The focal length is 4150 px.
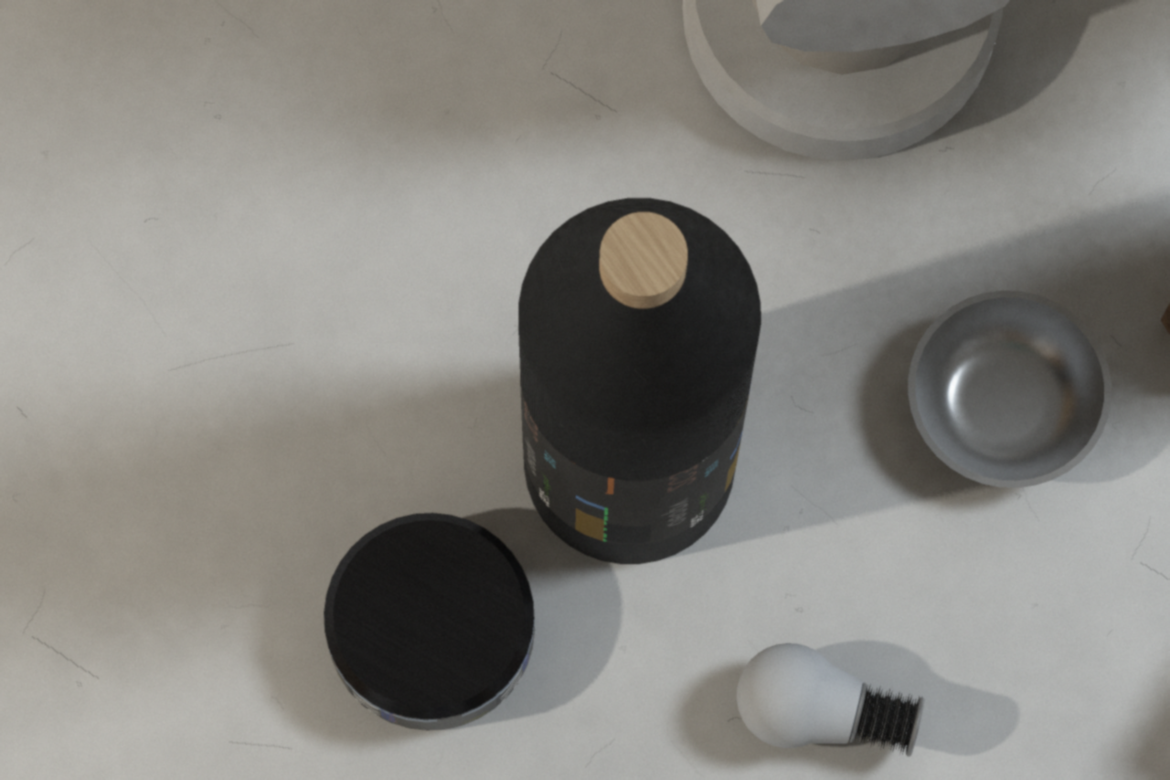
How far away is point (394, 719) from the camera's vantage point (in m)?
1.677

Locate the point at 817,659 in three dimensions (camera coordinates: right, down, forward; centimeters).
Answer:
(9.3, 10.8, 166.7)

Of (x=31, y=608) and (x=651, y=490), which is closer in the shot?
(x=651, y=490)

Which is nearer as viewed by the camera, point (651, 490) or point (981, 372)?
point (651, 490)

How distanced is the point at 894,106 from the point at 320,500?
28.9 cm

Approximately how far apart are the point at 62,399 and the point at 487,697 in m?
0.223

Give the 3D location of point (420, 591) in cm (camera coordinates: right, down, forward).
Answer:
(-6.6, 8.1, 167.2)

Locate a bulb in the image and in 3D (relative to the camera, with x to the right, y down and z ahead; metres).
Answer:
[819, 702], at (0.094, 0.125, 1.659)

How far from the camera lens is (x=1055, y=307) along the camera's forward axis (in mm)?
1713

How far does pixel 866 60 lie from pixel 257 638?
1.136ft

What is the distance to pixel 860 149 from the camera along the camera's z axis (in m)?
1.736

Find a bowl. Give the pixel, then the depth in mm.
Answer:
[1009, 389], 1726 mm

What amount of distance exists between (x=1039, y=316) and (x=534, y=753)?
277 mm

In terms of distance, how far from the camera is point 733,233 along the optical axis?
1.746m

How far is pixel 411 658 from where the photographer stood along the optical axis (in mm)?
1665

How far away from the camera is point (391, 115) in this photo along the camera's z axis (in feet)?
5.768

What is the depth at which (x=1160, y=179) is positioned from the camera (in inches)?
69.01

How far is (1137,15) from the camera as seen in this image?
1.771 metres
